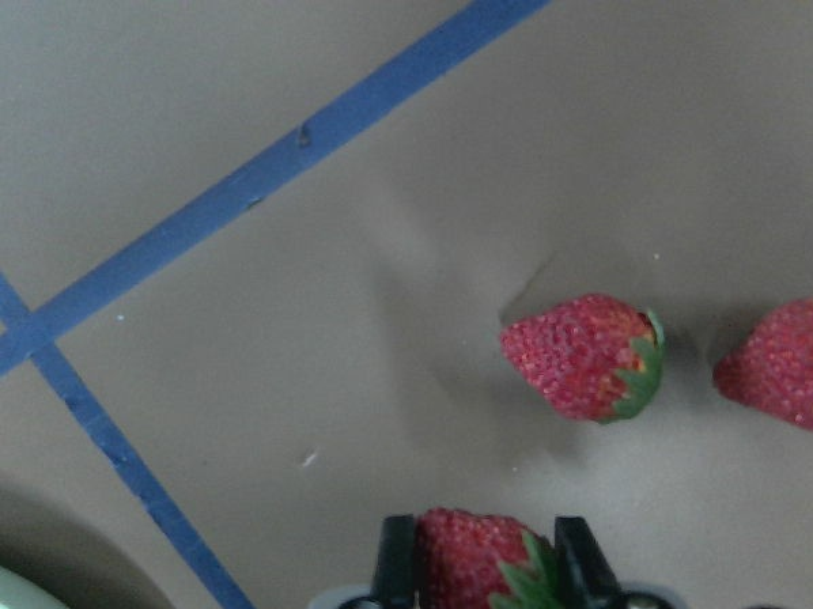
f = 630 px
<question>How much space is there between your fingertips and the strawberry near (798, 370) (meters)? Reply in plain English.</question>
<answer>Measured at the fingertips, my distance to the strawberry near (798, 370) is 0.086 m.</answer>
